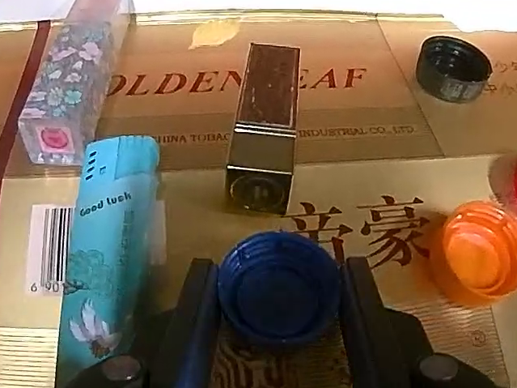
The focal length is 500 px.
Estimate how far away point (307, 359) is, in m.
0.121
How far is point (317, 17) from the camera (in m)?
0.211
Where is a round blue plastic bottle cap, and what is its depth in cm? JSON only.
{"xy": [280, 285], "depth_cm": 12.7}
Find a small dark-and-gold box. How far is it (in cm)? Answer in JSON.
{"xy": [262, 146], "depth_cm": 13.5}
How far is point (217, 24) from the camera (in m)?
0.202
